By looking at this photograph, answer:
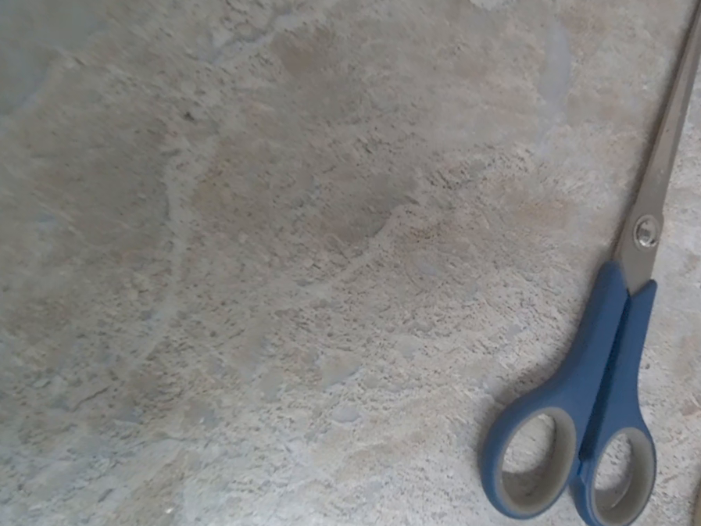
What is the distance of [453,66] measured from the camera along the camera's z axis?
0.139 meters

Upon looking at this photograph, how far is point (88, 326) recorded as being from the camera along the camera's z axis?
0.128 metres

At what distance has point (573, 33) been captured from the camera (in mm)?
145

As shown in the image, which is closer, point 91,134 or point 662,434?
point 91,134

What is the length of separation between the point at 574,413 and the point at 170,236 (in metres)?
0.118

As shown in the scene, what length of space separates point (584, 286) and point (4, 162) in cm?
14.7

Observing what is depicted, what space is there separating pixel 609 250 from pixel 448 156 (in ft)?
0.201

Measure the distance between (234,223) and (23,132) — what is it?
0.140ft

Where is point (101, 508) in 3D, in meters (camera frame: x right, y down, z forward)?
(-0.055, 0.053, 0.132)

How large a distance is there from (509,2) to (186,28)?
82mm

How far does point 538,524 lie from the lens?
0.158 metres

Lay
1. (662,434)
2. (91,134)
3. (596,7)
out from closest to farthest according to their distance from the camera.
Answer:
(91,134)
(596,7)
(662,434)

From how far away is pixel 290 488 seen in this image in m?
0.140

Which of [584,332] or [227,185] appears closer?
[227,185]

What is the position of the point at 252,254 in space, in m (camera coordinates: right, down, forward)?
(-0.022, -0.002, 0.133)

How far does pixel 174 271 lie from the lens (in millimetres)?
130

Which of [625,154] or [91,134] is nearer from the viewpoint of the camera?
[91,134]

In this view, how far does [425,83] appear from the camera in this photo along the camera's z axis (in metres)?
0.138

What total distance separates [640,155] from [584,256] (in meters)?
0.036

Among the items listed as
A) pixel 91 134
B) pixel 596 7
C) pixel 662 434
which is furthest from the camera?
pixel 662 434

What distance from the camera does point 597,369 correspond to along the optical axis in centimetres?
14.8

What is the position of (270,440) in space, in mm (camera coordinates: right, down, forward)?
(-19, 42, 138)

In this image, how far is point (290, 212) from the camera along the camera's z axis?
0.134 m
